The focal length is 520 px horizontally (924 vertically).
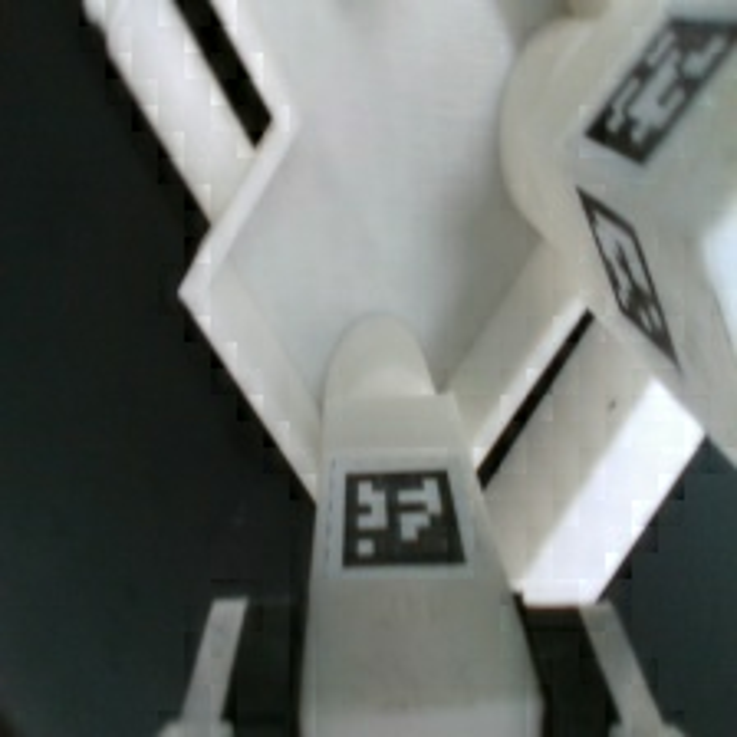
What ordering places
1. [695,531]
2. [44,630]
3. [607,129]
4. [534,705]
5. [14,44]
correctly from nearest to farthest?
1. [534,705]
2. [607,129]
3. [14,44]
4. [44,630]
5. [695,531]

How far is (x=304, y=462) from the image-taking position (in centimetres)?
13.3

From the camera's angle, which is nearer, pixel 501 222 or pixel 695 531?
pixel 501 222

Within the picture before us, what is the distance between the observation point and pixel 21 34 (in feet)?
0.421

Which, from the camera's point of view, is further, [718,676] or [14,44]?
[718,676]

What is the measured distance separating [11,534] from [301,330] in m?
0.092

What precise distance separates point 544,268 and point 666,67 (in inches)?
2.22

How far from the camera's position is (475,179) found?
0.149 m

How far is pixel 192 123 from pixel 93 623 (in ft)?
0.324

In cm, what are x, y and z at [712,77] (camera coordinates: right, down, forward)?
(5.3, -2.5, 8.1)

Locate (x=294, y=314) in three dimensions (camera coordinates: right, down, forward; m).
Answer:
(-0.023, -0.008, 0.150)

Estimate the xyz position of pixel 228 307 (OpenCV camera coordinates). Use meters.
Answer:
(-0.036, -0.008, 0.131)

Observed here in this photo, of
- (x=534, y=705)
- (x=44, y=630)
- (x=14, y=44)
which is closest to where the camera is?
(x=534, y=705)

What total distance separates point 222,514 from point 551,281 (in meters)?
0.105

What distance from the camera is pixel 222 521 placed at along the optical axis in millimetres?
161

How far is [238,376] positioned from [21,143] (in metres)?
0.067

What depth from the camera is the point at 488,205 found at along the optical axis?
151 millimetres

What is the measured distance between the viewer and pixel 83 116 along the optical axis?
0.134m

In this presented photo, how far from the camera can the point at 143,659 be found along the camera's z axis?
0.167m

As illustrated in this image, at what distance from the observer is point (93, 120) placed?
0.134 meters

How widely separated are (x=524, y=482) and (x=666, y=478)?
38 mm

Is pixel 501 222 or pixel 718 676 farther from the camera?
pixel 718 676

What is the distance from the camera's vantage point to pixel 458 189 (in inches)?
5.86
